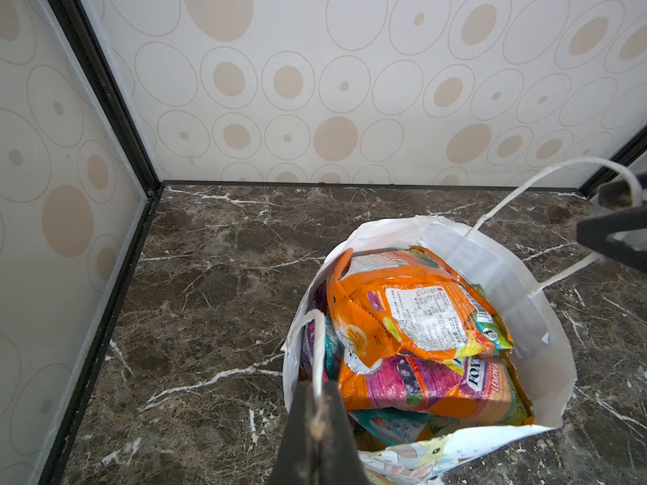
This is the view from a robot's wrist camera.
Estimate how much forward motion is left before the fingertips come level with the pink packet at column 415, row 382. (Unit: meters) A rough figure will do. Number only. 0.07
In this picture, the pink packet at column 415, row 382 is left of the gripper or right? right
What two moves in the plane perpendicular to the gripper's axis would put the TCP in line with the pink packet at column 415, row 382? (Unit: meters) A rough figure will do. 0.08 to the right, then 0.09 down
